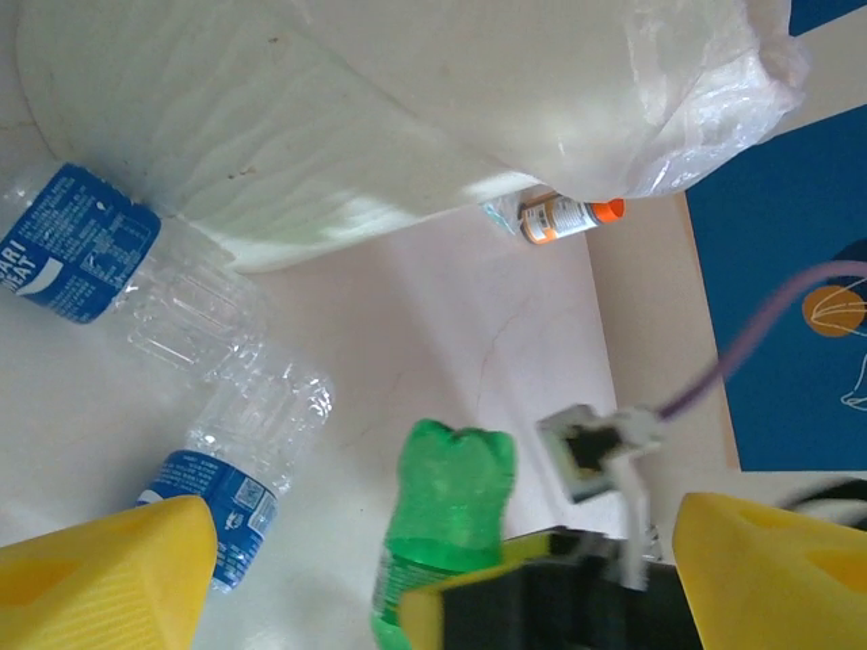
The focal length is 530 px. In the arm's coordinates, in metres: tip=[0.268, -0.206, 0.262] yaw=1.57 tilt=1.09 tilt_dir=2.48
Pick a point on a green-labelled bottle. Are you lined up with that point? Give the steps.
Green-labelled bottle: at (455, 474)
Where the gripper would land, going straight down: (50, 514)
Gap right in the picture ≈ 0.146 m
Gap up in the picture ≈ 0.018 m
Picture right, in the arm's axes = (cos(yaw), sin(yaw)) = (cos(1.57), sin(1.57)) = (0.001, 1.000)
Picture up, in the arm's axes = (-sin(yaw), cos(yaw)) = (-1.000, 0.001)
Move = gap right × picture right + gap up × picture up = 0.146 × (0.001, 1.000) + 0.018 × (-1.000, 0.001) = (-0.018, 0.146) m
New position = tip + move = (0.268, -0.206) + (-0.018, 0.146) = (0.250, -0.060) m
Distance to move = √((-0.018)² + 0.146²) = 0.147 m
Lined up (within 0.02 m)? 0.147 ≥ 0.02, so no
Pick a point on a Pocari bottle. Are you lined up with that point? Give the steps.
Pocari bottle: at (263, 416)
Where the gripper would land, going straight down: (50, 514)
Gap right in the picture ≈ 0.081 m
Gap up in the picture ≈ 0.050 m
Picture right, in the arm's axes = (cos(yaw), sin(yaw)) = (cos(1.57), sin(1.57)) = (0.001, 1.000)
Picture up, in the arm's axes = (-sin(yaw), cos(yaw)) = (-1.000, 0.001)
Move = gap right × picture right + gap up × picture up = 0.081 × (0.001, 1.000) + 0.050 × (-1.000, 0.001) = (-0.050, 0.081) m
New position = tip + move = (0.268, -0.206) + (-0.050, 0.081) = (0.218, -0.125) m
Distance to move = √((-0.050)² + 0.081²) = 0.095 m
Lined up (within 0.02 m)? 0.095 ≥ 0.02, so no
